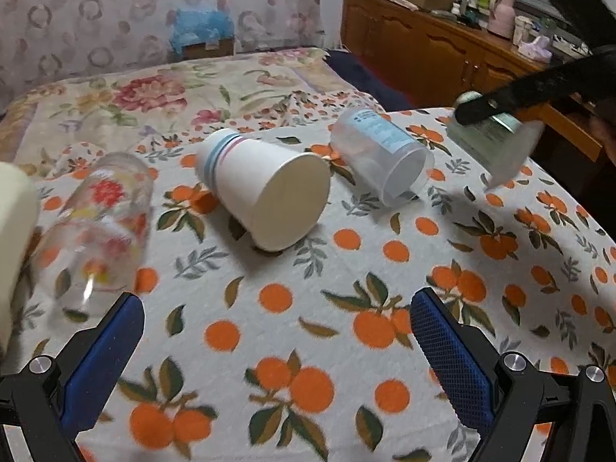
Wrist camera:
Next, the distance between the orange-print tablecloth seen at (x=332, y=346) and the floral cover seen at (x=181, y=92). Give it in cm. They're about 105 centimetres apart.
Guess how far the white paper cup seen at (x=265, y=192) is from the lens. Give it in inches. It's 8 inches away.
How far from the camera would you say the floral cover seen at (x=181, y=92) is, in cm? Estimated at 106 centimetres.
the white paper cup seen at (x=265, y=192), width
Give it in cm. About 6 centimetres, judging by the image.
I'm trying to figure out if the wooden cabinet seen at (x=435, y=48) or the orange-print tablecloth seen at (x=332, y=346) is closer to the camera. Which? The closer one is the orange-print tablecloth.
